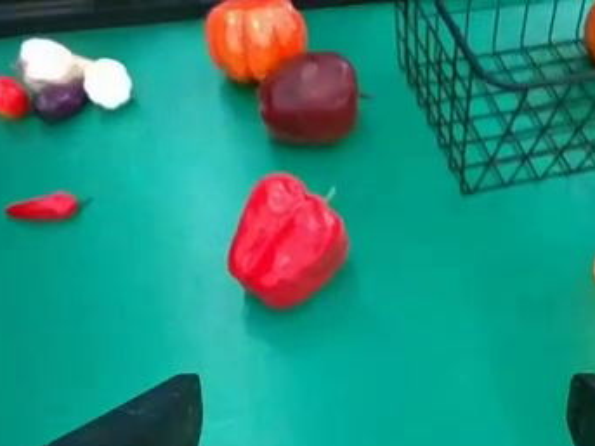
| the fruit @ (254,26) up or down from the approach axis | up |
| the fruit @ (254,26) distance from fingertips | 40.9 cm |
